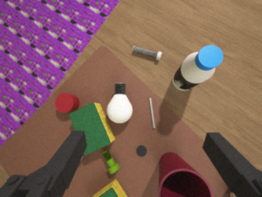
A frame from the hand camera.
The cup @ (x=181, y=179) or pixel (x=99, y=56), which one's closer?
It looks like the cup @ (x=181, y=179) is nearer.
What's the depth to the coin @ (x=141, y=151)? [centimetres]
The coin @ (x=141, y=151) sits about 28.4 cm away.
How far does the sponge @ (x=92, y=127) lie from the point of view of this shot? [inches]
It's 10.5 in away.
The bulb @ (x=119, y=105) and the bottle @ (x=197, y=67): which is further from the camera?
It would be the bulb.
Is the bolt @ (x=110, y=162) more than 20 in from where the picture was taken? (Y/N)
N
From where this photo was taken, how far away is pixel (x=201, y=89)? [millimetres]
Estimated at 283 mm.
